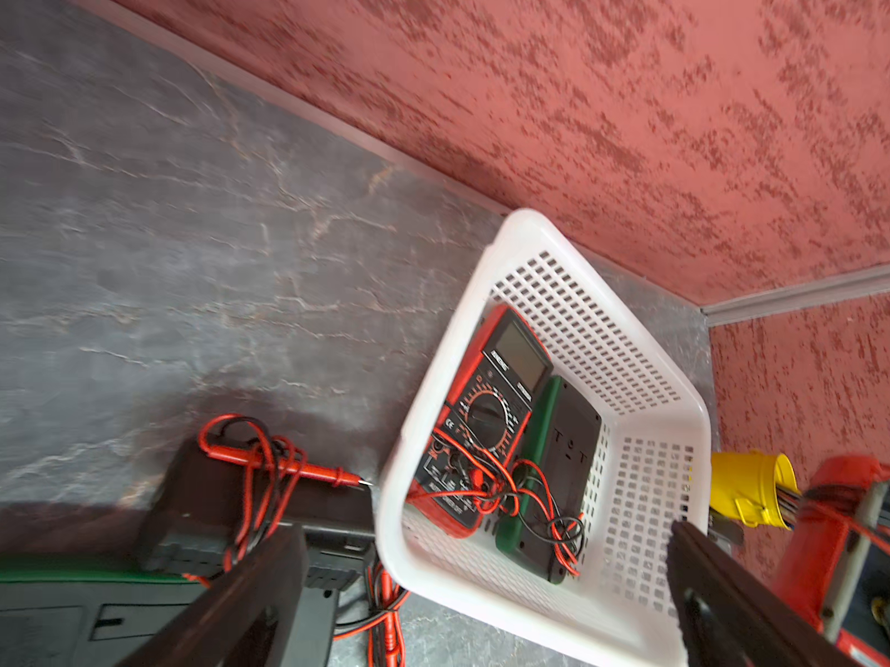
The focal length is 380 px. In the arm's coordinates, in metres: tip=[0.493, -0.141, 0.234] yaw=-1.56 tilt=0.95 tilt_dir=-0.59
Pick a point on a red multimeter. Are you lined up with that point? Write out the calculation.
Red multimeter: pixel (878, 554)
Spot straight below the gripper: (306, 483)
Error right in the image ≈ 0.273 m
Error up in the image ≈ -0.040 m
Image right, in the arm's axes = (cos(yaw), sin(yaw)) = (cos(-1.56), sin(-1.56)) = (0.011, -1.000)
Image up, in the arm's axes = (-sin(yaw), cos(yaw)) = (1.000, 0.011)
Move = error right × image right + error up × image up = 0.273 × (0.011, -1.000) + (-0.040) × (1.000, 0.011) = (-0.037, -0.273) m
Goal = tip + move = (0.493, -0.141) + (-0.037, -0.273) = (0.456, -0.414) m
Distance to move = √((-0.037)² + (-0.273)²) = 0.275 m
Lined up (within 0.02 m)? 0.275 ≥ 0.02, so no
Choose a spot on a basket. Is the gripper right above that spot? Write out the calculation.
Basket: pixel (530, 231)
Spot straight below the gripper: (306, 483)
Error right in the image ≈ 0.136 m
Error up in the image ≈ 0.177 m
Image right, in the arm's axes = (cos(yaw), sin(yaw)) = (cos(-1.56), sin(-1.56)) = (0.011, -1.000)
Image up, in the arm's axes = (-sin(yaw), cos(yaw)) = (1.000, 0.011)
Move = error right × image right + error up × image up = 0.136 × (0.011, -1.000) + 0.177 × (1.000, 0.011) = (0.178, -0.134) m
Goal = tip + move = (0.493, -0.141) + (0.178, -0.134) = (0.671, -0.275) m
Distance to move = √(0.178² + (-0.134)²) = 0.223 m
Lined up (within 0.02 m)? 0.223 ≥ 0.02, so no
